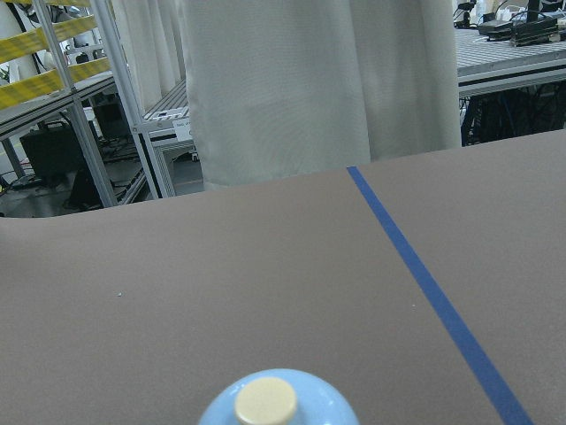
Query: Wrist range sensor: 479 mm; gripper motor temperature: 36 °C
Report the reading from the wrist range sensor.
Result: The wrist range sensor reads 479 mm.
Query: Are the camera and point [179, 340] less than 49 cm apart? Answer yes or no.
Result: Yes.
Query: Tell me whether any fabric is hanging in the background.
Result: Yes, there is.
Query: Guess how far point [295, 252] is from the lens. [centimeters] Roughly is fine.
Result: 30 cm.
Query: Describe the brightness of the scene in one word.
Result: Moderate
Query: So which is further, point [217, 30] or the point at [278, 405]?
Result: Point [217, 30].
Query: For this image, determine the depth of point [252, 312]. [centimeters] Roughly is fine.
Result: 25 cm.
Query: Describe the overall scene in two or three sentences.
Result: A brownish-grey tabletop fills most of the view, with a blue stripe running across its right side. At the bottom edge is a rounded light blue object with a cream-coloured round piece on it. Behind the table hang pale curtains, with metal framing, yellow striped bands and dark equipment around them.
